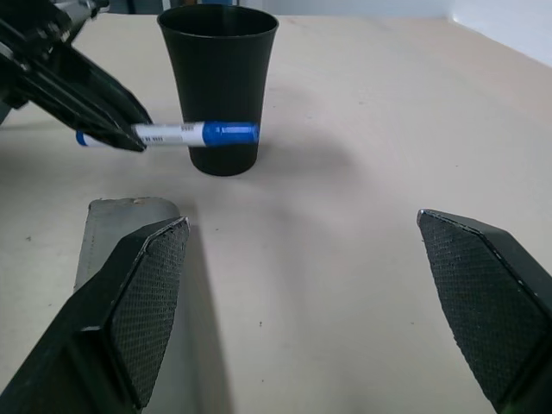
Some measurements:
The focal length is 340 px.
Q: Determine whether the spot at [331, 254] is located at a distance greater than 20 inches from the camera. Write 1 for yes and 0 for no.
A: 0
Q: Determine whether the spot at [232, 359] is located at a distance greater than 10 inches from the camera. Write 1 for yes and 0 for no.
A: 0
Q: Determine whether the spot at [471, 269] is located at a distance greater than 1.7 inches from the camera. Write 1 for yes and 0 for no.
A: 1
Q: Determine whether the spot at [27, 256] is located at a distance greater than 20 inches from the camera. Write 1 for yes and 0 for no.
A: 0
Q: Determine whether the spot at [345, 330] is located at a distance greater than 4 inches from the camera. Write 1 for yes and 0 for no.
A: 1
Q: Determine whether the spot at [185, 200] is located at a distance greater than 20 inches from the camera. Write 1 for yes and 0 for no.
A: 0
